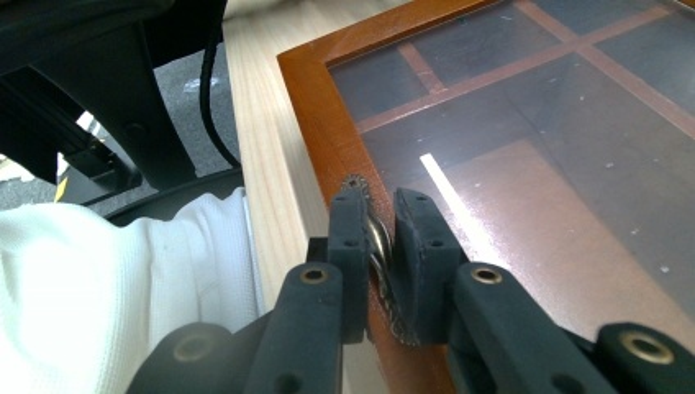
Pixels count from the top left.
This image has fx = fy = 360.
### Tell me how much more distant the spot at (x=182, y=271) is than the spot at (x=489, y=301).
approx. 21.4 cm

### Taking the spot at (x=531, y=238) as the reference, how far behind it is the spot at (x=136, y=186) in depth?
approx. 115.3 cm

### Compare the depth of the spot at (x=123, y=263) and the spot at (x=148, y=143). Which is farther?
the spot at (x=148, y=143)

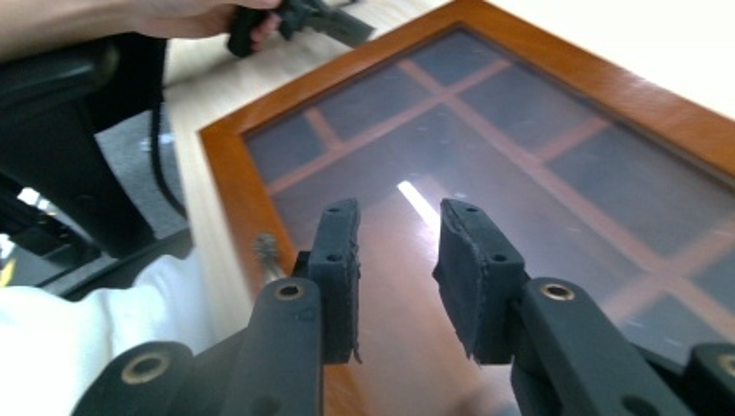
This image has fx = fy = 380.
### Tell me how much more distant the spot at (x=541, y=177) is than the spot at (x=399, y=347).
approx. 3.5 cm

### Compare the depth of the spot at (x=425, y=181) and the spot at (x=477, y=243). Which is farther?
the spot at (x=425, y=181)

